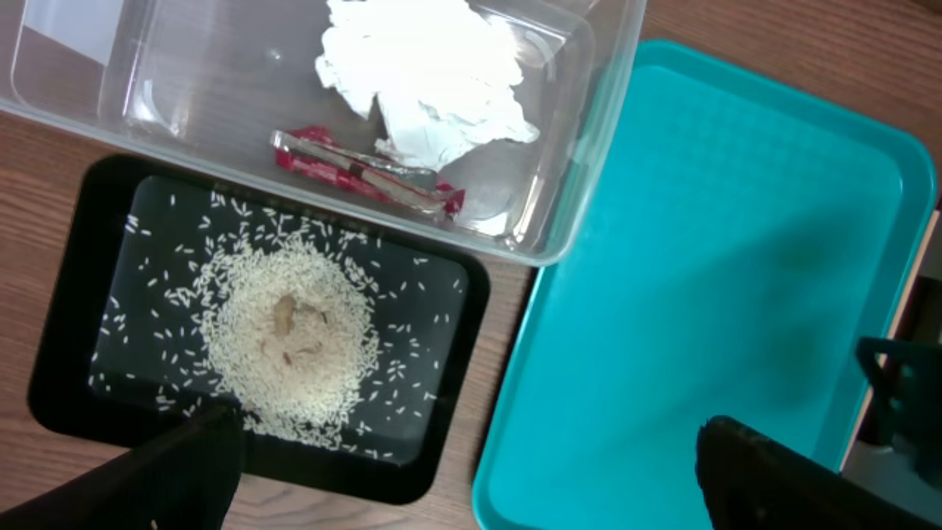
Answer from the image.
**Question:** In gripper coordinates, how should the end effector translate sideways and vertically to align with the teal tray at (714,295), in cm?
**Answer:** 20.0 cm to the right; 12.2 cm down

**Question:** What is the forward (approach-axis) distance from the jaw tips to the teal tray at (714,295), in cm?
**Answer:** Roughly 27.3 cm

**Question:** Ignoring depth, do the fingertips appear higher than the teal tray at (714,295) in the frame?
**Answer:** No

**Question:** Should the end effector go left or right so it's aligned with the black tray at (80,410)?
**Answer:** Left

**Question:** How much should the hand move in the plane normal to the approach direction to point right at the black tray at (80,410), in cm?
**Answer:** 28.1 cm to the left; 16.9 cm down

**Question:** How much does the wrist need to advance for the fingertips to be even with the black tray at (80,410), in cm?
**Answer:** Roughly 18.8 cm

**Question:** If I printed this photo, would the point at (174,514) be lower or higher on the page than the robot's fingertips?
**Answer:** Lower

